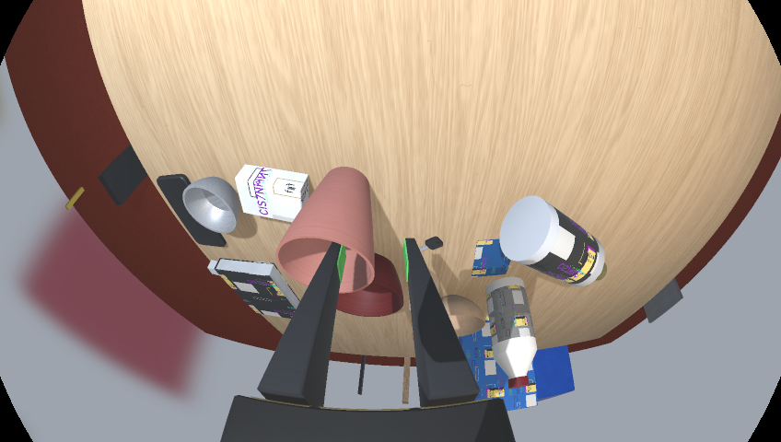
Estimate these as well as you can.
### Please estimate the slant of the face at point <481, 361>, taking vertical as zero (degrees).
0°.

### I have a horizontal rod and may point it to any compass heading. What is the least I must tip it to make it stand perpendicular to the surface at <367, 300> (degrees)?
15°.

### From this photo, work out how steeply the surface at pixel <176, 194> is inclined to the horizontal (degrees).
0°.

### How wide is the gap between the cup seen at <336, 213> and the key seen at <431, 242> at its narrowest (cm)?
9.3 centimeters.

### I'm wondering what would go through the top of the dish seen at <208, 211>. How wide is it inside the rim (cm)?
7.2 centimeters.

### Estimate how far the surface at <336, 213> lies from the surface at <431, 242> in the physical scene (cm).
15.9 centimeters.

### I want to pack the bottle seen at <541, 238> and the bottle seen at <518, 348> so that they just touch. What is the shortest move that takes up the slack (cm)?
7.2 centimeters.

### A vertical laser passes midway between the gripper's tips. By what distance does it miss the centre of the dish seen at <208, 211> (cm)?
20.8 centimeters.

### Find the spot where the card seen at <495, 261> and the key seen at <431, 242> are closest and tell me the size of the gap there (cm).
4.3 centimeters.

